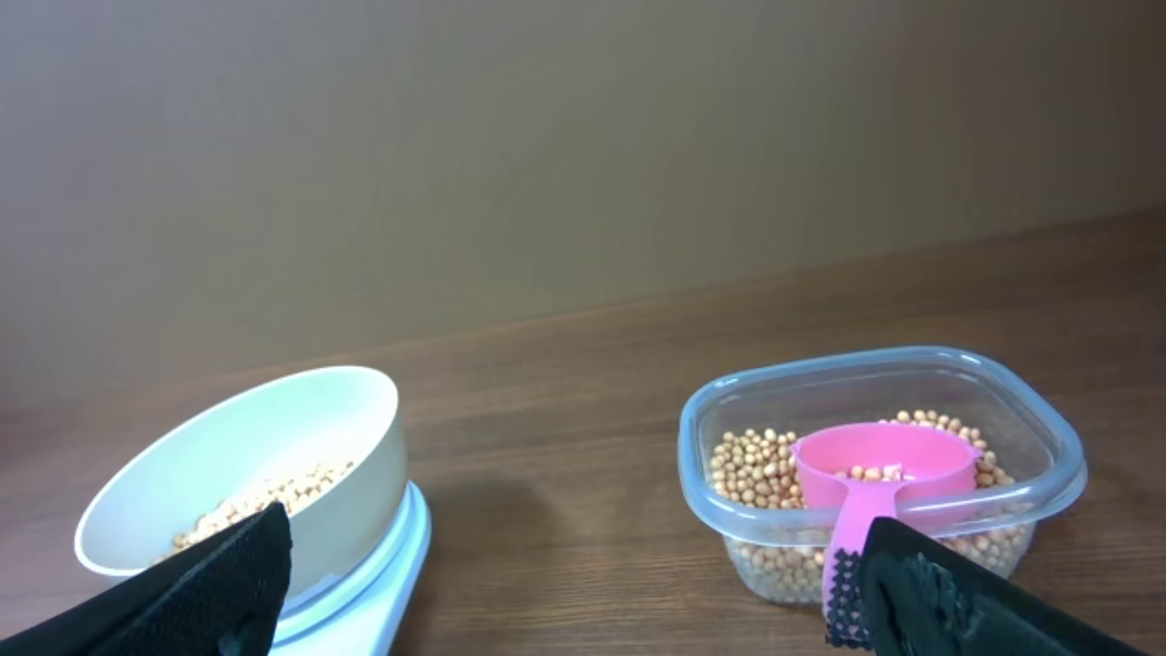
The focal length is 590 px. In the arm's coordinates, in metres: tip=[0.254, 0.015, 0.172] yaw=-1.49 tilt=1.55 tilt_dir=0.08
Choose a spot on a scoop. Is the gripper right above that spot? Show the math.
Scoop: at (933, 454)
Where the gripper would land: below the picture
Offset right in the picture ≈ 0.140 m
Offset up in the picture ≈ 0.152 m
Picture right, in the arm's axes = (cos(yaw), sin(yaw)) = (cos(-1.49), sin(-1.49)) = (0.081, -0.997)
Picture up, in the arm's axes = (-sin(yaw), cos(yaw)) = (0.997, 0.081)
Move = offset right * picture right + offset up * picture up = 0.140 * (0.081, -0.997) + 0.152 * (0.997, 0.081) = (0.163, -0.127) m
New position = tip + move = (0.254, 0.015) + (0.163, -0.127) = (0.417, -0.112) m
Distance to move = sqrt(0.163^2 + (-0.127)^2) = 0.207 m
Lined up (within 0.02 m)? 0.207 >= 0.02, so no
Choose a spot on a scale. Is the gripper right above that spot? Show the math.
Scale: at (347, 622)
Where the gripper would land: below the picture
Offset right in the picture ≈ -0.160 m
Offset up in the picture ≈ 0.134 m
Picture right, in the arm's axes = (cos(yaw), sin(yaw)) = (cos(-1.49), sin(-1.49)) = (0.081, -0.997)
Picture up, in the arm's axes = (-sin(yaw), cos(yaw)) = (0.997, 0.081)
Move = offset right * picture right + offset up * picture up = -0.160 * (0.081, -0.997) + 0.134 * (0.997, 0.081) = (0.121, 0.170) m
New position = tip + move = (0.254, 0.015) + (0.121, 0.170) = (0.375, 0.185) m
Distance to move = sqrt(0.121^2 + 0.170^2) = 0.209 m
Lined up (within 0.02 m)? 0.209 >= 0.02, so no
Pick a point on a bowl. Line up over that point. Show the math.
Bowl: at (314, 418)
Where the gripper would land: below the picture
Offset right in the picture ≈ -0.208 m
Offset up in the picture ≈ 0.258 m
Picture right, in the arm's axes = (cos(yaw), sin(yaw)) = (cos(-1.49), sin(-1.49)) = (0.081, -0.997)
Picture up, in the arm's axes = (-sin(yaw), cos(yaw)) = (0.997, 0.081)
Move = offset right * picture right + offset up * picture up = -0.208 * (0.081, -0.997) + 0.258 * (0.997, 0.081) = (0.240, 0.228) m
New position = tip + move = (0.254, 0.015) + (0.240, 0.228) = (0.494, 0.243) m
Distance to move = sqrt(0.240^2 + 0.228^2) = 0.331 m
Lined up before the move (within 0.02 m)? 0.331 >= 0.02, so no
